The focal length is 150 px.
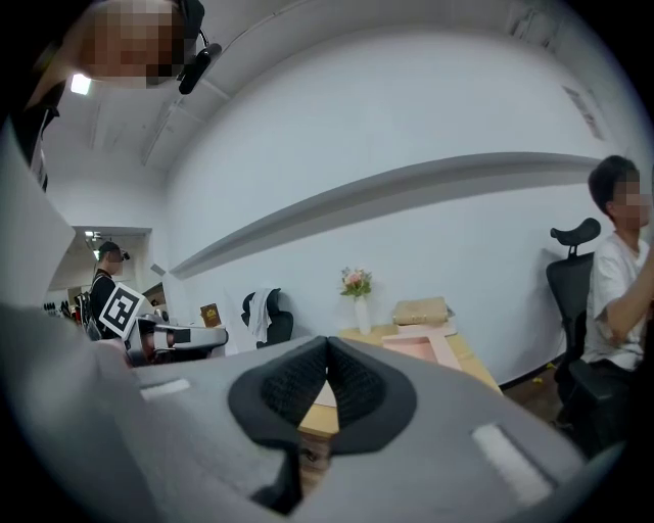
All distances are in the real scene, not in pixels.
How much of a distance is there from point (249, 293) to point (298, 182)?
93.1 centimetres

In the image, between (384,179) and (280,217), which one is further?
(280,217)

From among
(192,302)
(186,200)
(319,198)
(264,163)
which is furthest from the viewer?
(192,302)

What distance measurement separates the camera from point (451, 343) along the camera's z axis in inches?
18.52

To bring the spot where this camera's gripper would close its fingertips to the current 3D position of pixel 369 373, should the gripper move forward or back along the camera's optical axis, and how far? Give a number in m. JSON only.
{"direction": "back", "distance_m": 0.042}

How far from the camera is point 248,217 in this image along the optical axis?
932mm

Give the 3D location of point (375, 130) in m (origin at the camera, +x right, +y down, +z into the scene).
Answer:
(0.248, -0.655, 0.617)

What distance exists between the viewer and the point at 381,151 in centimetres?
61.5

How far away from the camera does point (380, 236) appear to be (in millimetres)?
796

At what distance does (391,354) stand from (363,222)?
812 mm

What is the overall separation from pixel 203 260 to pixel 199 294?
45.1 cm

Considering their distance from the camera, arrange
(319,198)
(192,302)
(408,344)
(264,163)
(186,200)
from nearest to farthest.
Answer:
(408,344)
(319,198)
(264,163)
(186,200)
(192,302)

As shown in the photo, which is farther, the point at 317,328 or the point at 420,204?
the point at 317,328

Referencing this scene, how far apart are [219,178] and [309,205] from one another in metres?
0.933

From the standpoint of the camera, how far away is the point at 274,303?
91.8cm

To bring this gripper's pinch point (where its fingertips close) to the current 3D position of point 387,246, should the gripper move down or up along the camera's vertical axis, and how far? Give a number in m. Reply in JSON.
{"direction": "up", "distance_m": 0.128}

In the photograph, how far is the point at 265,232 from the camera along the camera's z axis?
107.8cm

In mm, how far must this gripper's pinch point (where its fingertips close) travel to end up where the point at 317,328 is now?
942

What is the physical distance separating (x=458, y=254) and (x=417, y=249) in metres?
0.223

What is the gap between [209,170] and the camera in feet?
3.770

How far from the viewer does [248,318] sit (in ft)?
3.229

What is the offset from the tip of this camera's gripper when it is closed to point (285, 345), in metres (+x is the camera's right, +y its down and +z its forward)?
(-0.020, 0.005, -0.011)

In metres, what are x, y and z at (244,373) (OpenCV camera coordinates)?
(-0.037, 0.052, 0.057)

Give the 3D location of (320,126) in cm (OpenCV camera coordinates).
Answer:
(-3.2, -78.0, 72.5)

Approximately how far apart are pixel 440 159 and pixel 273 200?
2.936 feet

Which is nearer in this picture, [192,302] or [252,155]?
[252,155]

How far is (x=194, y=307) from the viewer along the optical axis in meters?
1.624
